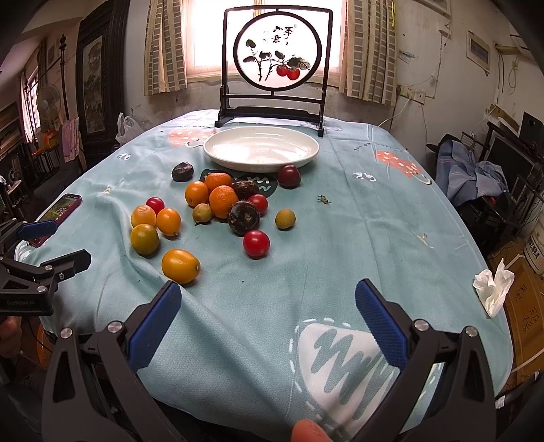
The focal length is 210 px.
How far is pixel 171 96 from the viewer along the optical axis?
1.216 m

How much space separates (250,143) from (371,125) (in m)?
0.568

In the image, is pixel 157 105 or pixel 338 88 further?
pixel 157 105

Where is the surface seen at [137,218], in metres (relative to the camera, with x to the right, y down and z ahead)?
(-0.182, -0.004, 0.247)

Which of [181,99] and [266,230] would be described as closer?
[266,230]

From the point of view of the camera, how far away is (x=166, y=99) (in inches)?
48.53

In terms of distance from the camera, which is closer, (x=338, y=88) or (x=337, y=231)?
(x=337, y=231)

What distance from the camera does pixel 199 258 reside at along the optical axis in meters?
0.236

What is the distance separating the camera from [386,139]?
0.615m

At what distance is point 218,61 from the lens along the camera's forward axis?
1.081 m

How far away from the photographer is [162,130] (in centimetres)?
59.0

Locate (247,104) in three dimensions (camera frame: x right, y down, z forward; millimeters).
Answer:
(-147, -767, 1215)

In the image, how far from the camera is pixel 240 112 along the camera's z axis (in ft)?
2.183

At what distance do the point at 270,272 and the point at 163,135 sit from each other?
561 mm

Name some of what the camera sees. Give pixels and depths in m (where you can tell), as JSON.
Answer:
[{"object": "yellow-orange fruit", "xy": [180, 266], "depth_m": 0.192}, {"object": "crumpled tissue", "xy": [493, 289]}, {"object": "dark stand", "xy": [274, 65], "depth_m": 0.544}, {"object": "empty white plate", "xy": [308, 158], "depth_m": 0.378}]

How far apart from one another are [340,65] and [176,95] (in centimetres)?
112.6

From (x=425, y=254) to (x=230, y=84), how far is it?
1.381 metres

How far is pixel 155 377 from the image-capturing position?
116mm
